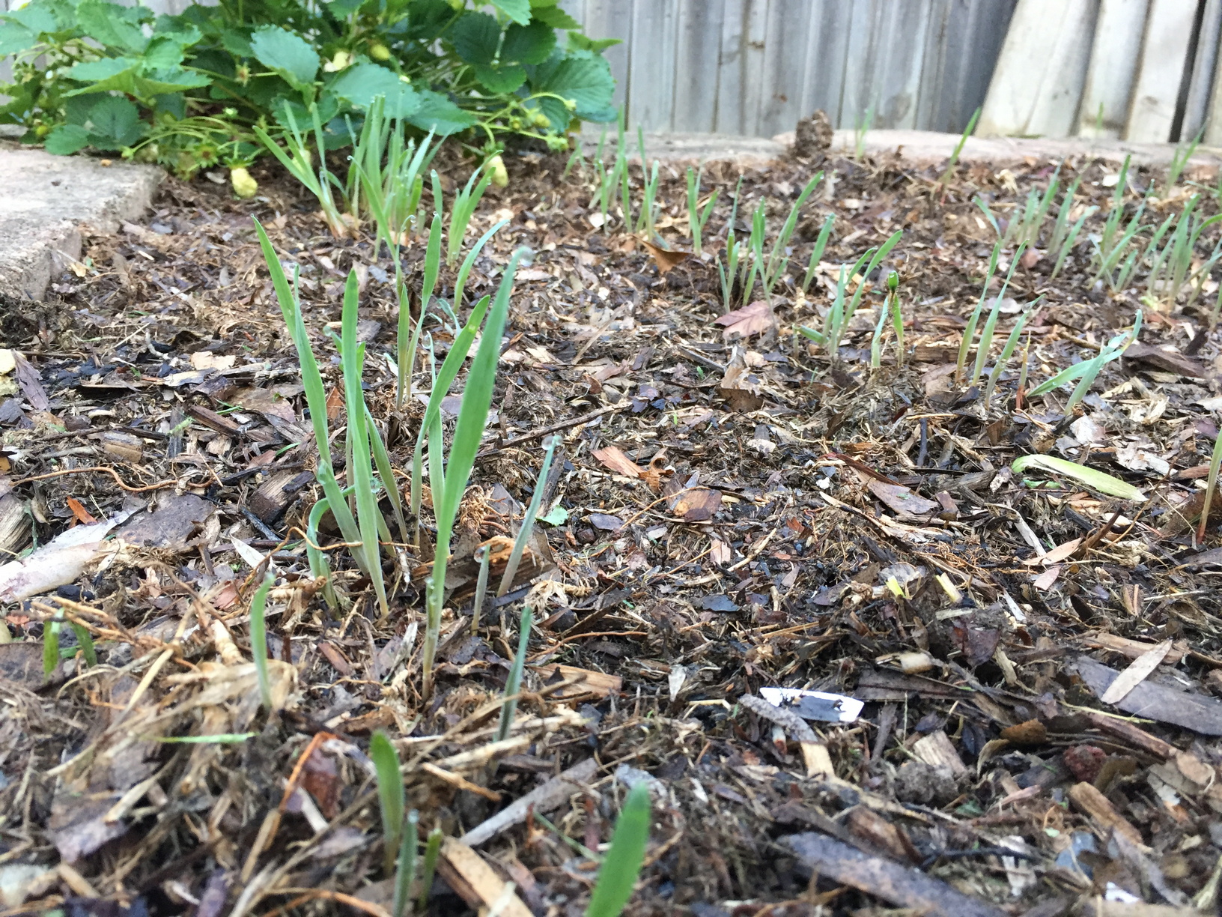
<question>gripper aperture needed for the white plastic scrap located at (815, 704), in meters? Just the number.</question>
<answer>0.007</answer>
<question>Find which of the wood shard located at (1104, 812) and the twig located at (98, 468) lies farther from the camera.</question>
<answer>twig</answer>
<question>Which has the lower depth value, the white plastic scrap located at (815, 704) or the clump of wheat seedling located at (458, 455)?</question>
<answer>clump of wheat seedling</answer>
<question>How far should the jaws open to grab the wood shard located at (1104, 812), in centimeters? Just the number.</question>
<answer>0.6</answer>
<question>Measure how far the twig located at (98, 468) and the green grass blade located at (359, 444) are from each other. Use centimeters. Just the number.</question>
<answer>13.6</answer>
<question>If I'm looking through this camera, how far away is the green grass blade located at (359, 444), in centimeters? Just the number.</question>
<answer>26.1</answer>
